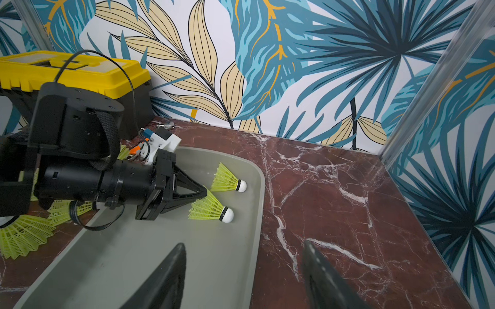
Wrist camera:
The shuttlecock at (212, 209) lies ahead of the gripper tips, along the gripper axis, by 18.5 cm.
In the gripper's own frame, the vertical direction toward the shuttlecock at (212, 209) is down.
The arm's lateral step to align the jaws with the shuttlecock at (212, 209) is 6.1 cm left.
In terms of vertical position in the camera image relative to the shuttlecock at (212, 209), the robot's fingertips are further down.
